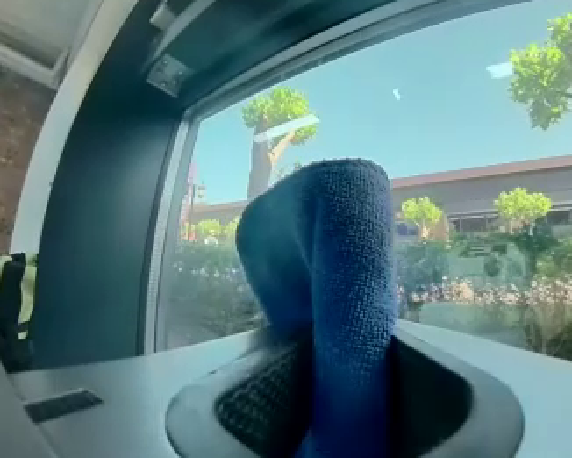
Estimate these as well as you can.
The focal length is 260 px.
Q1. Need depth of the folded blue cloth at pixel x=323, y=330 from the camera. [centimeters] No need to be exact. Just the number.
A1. 8

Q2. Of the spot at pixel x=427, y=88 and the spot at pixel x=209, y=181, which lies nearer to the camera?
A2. spot at pixel x=427, y=88

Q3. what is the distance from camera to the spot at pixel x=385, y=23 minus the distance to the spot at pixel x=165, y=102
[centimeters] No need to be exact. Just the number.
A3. -16

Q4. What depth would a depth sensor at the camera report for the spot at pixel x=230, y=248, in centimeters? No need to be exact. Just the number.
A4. 28

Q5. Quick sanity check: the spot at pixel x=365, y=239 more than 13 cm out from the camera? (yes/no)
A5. no

